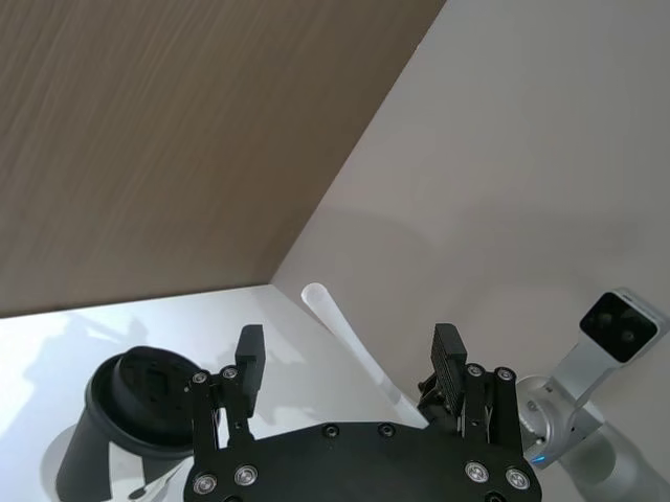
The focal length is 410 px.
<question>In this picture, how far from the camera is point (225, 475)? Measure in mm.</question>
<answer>116 millimeters</answer>
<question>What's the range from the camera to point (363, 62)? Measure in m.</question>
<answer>0.631 meters</answer>
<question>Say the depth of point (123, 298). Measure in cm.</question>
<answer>51.5 centimeters</answer>
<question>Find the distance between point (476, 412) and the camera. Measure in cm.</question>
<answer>14.2 centimeters</answer>
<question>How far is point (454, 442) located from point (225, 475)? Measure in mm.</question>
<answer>68 millimeters</answer>
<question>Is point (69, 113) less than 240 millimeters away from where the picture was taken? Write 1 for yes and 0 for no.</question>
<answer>0</answer>
